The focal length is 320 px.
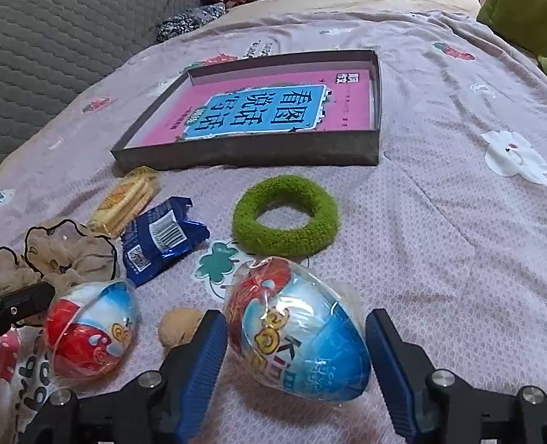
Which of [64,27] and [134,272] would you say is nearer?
[134,272]

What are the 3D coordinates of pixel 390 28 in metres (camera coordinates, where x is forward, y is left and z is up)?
(0.544, -0.233, 0.406)

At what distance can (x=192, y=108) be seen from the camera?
16.93 inches

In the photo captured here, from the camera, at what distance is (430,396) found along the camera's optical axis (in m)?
0.062

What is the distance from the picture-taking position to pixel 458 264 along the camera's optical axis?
0.563 ft

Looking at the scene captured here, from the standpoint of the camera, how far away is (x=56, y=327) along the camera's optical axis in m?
0.133

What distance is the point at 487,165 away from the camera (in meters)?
0.231

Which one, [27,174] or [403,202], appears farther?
[27,174]

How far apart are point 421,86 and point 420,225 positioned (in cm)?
25.4

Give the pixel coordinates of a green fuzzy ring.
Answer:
[285, 213]

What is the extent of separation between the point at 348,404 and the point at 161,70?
2.330 feet

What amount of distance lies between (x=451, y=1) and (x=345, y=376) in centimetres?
143.7

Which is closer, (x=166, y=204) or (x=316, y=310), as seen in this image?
(x=316, y=310)

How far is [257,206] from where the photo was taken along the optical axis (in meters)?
0.236

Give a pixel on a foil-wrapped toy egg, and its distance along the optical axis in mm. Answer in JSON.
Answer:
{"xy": [305, 354], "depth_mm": 97}

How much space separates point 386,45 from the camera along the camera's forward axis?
47.1cm

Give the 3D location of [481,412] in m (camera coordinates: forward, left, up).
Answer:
(0.055, -0.050, -0.046)

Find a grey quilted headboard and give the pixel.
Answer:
[14,43]

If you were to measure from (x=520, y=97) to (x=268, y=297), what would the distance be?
42.1 cm

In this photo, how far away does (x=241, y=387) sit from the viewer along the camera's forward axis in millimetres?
144
